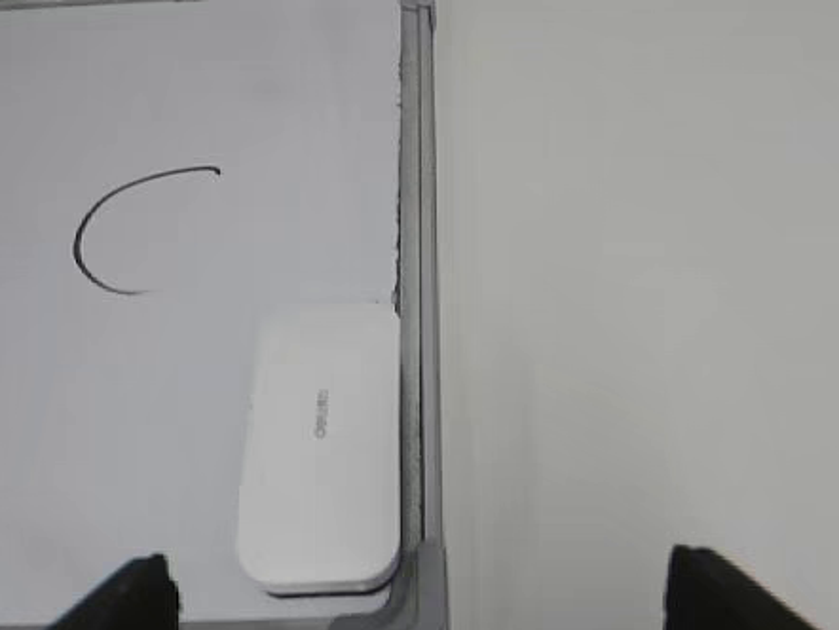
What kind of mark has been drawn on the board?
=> A dark, curved line that looks like an open letter C.
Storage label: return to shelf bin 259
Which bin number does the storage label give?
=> Bin 259
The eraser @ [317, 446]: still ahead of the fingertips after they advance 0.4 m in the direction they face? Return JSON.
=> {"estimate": false}
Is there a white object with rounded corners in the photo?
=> Yes, there is.
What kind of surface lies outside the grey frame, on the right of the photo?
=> It is a plain, smooth, pale grey surface.
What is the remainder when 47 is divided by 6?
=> 5
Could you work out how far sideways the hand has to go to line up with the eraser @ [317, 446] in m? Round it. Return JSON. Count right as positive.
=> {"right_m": -0.04}
